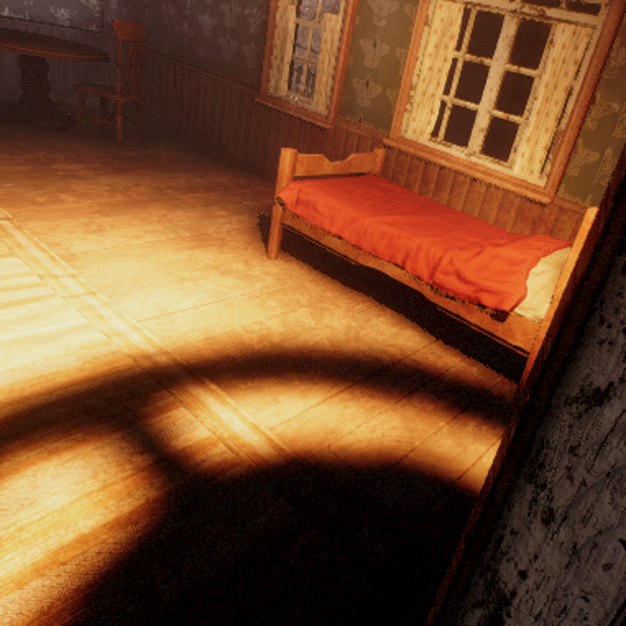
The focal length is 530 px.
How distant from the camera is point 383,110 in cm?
462

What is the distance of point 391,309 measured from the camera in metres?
3.56

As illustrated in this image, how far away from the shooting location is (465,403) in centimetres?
273

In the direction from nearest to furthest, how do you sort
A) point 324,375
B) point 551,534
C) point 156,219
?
point 551,534 < point 324,375 < point 156,219

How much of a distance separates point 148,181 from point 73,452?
11.4 ft

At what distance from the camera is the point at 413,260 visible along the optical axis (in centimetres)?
304

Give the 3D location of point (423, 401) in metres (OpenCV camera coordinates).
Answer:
(0.58, 0.46, 2.69)

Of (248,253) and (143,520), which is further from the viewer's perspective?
(248,253)

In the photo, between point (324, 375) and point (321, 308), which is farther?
point (321, 308)

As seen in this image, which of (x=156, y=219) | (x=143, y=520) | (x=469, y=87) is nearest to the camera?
(x=143, y=520)

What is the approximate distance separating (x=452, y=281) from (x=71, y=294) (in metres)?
2.06

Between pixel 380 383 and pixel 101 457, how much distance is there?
1346 mm

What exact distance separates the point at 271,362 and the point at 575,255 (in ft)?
5.29

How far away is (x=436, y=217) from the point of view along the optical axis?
349 centimetres

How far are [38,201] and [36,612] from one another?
3.34 meters

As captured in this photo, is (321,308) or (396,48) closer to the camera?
(321,308)

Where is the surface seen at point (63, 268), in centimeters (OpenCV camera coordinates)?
(-142, -26, 328)

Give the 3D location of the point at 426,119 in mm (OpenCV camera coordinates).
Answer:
(967, -1627, 4285)

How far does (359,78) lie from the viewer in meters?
4.73

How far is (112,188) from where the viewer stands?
471 centimetres

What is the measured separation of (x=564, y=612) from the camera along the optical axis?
37.9 inches

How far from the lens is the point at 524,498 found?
0.96 meters

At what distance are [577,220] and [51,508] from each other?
354 centimetres
